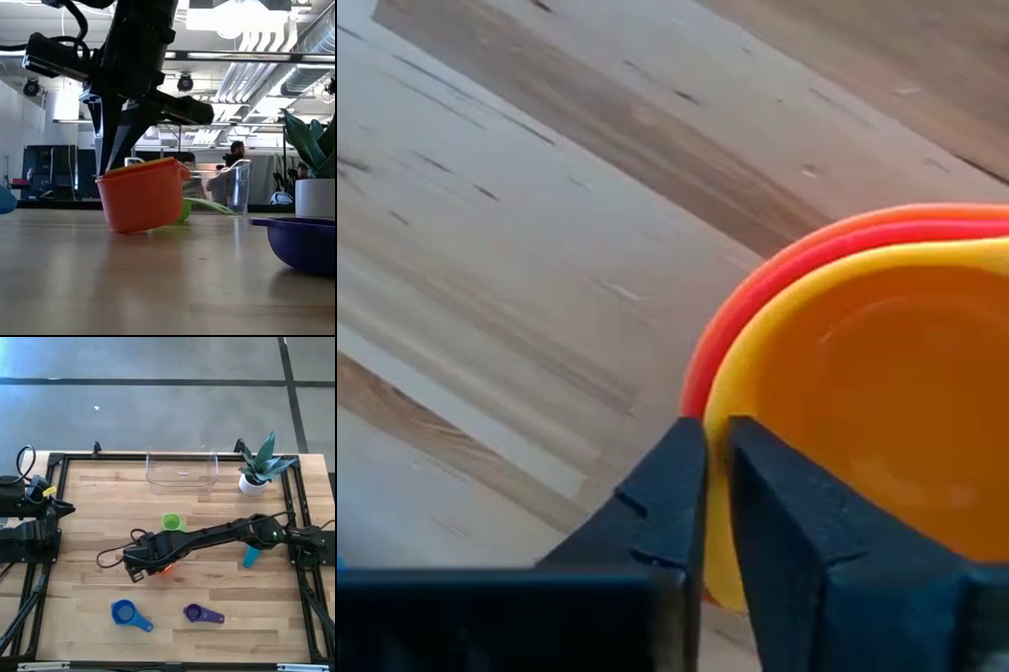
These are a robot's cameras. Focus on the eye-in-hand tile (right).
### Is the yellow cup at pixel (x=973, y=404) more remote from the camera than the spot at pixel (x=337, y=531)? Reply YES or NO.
NO

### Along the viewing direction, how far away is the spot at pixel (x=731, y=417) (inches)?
Close to 4.1 in.

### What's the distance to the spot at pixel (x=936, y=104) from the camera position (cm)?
Estimated at 14.3 cm.

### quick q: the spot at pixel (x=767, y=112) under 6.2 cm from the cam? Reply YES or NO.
NO

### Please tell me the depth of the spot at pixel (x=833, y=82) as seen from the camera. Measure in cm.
I'd estimate 14.6 cm.

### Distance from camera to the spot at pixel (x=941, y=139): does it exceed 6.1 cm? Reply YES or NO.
YES

